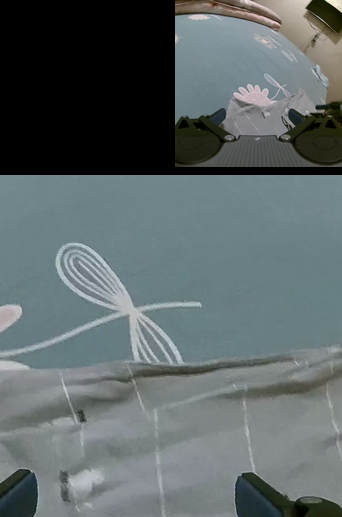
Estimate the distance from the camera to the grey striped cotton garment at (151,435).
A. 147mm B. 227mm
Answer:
B
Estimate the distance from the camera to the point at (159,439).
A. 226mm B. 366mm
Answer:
A
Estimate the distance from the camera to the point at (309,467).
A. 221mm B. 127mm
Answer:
A
